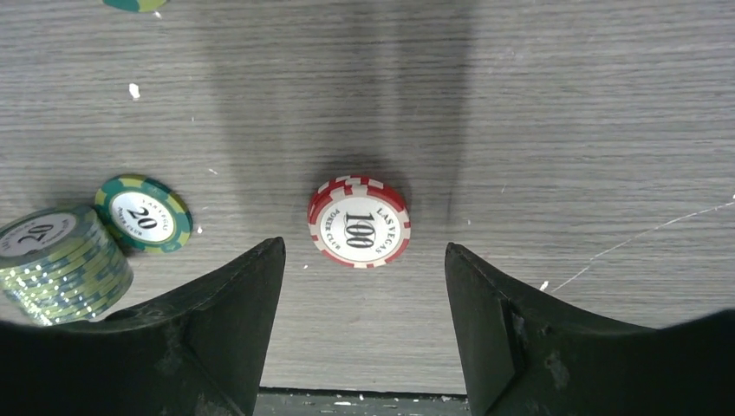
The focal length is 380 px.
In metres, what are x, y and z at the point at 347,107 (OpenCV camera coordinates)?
(-0.008, -0.035, 0.130)

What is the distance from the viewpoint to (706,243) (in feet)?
0.508

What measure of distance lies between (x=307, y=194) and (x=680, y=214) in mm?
149

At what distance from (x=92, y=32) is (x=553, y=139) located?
0.159 meters

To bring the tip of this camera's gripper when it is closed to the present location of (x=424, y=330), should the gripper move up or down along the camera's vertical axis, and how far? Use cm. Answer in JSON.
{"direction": "down", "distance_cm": 4.7}

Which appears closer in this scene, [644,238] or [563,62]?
[563,62]

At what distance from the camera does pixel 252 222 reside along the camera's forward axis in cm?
16.1

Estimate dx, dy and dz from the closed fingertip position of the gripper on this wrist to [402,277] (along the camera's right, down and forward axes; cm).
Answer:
(1.9, 1.5, 2.7)

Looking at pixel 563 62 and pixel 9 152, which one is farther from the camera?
pixel 9 152

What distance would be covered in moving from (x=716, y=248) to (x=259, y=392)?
258 millimetres

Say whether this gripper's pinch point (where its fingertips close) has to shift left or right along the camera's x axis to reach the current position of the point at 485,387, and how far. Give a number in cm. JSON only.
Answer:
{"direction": "right", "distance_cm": 3.3}

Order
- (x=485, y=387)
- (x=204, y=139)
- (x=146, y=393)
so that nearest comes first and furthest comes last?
(x=146, y=393) < (x=485, y=387) < (x=204, y=139)

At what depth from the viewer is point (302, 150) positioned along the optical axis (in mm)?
140

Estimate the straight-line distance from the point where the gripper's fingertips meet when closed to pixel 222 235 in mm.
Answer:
65

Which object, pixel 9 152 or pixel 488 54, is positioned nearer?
pixel 488 54

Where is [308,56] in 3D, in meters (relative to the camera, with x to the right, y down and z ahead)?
(-0.020, -0.049, 0.120)

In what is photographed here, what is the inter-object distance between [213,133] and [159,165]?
2.9 cm

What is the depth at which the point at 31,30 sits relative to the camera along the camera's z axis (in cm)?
12.0

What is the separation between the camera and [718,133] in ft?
0.419

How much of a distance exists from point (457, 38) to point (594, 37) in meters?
0.041

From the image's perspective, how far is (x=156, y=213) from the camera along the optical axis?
15.8 centimetres

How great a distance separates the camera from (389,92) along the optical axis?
126 mm

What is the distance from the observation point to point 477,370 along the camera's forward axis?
0.340 ft

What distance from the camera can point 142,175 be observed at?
5.93 inches

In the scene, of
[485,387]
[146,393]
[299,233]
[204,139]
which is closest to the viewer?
[146,393]

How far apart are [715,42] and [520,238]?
88 mm

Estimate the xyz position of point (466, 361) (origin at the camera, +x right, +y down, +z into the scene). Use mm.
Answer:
(30, 47, 115)
